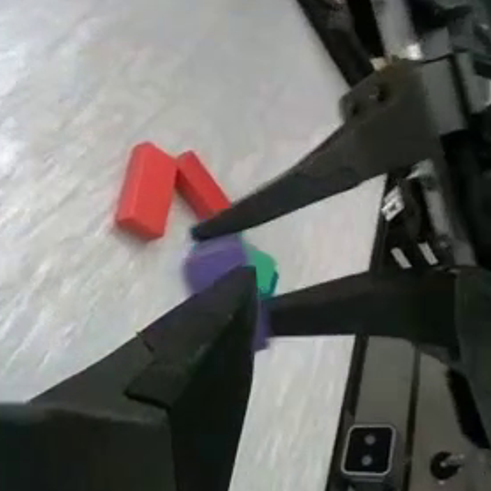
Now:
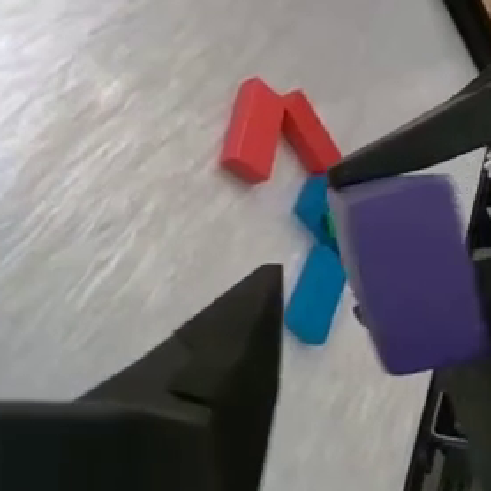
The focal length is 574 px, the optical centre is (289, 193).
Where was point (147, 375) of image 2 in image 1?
on the gripper
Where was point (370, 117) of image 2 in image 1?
[265, 172]
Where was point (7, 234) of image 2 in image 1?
out of view
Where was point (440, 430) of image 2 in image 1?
[351, 467]
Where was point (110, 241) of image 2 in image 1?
[1, 305]
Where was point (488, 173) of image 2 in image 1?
[385, 217]
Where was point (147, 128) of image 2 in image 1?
[38, 194]
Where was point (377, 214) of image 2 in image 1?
moved
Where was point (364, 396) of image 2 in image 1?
[273, 440]
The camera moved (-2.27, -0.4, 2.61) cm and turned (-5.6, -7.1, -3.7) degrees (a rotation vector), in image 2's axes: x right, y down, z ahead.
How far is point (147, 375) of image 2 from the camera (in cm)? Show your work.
Same point in image 1: it moves with the camera, so can't triangulate
Estimated depth ~ 6.6 cm
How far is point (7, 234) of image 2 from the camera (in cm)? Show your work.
Same point in image 1: out of view, so can't triangulate
Estimated depth ~ 24.4 cm
